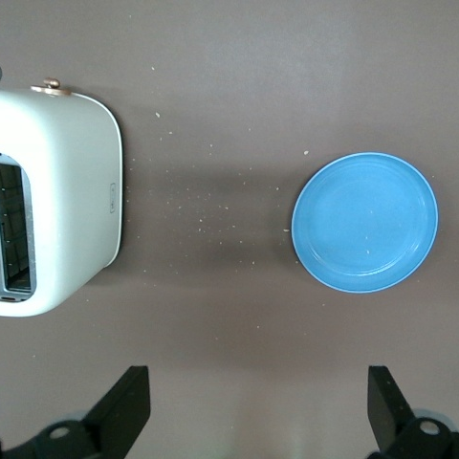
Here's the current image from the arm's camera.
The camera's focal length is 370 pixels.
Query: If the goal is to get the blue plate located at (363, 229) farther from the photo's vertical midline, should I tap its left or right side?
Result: Left
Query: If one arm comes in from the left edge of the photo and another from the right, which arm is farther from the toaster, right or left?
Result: Right
